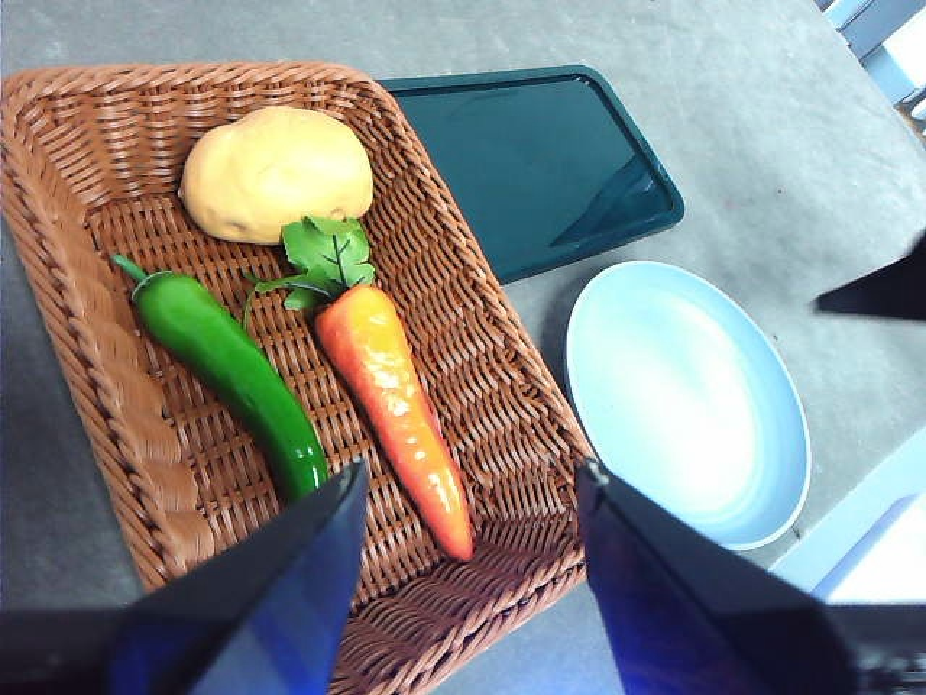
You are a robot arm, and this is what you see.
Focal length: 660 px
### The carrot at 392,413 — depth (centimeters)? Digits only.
30.7

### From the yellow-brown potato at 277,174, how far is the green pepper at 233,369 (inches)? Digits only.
3.6

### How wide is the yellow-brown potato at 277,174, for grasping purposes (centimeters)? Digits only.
5.5

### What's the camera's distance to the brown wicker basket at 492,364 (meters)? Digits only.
0.336

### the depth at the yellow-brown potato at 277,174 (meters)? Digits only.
0.303

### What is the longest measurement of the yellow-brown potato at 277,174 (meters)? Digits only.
0.090

